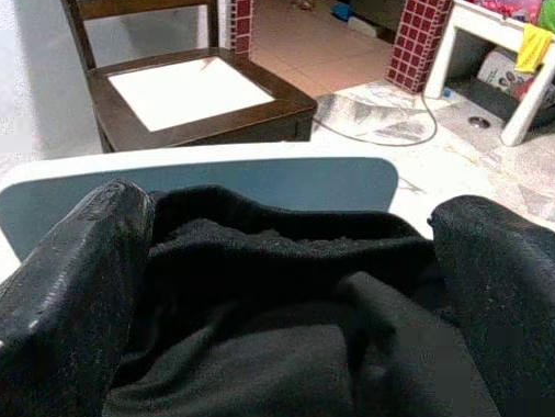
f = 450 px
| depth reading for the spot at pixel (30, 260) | 3 in. |
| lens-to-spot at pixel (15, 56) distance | 39 in. |
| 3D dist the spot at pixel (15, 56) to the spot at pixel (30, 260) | 44 in. |
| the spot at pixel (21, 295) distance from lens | 2 in. |
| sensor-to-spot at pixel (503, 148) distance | 62 in. |
